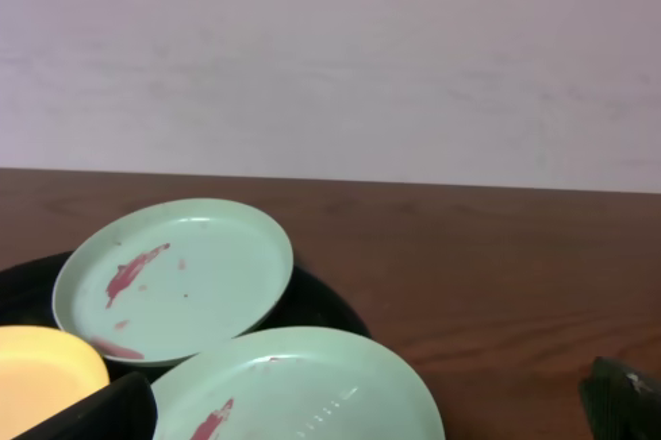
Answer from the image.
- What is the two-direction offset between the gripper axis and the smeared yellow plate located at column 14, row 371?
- left: 227 millimetres, then down: 126 millimetres
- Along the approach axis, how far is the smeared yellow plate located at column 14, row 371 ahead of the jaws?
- 151 millimetres
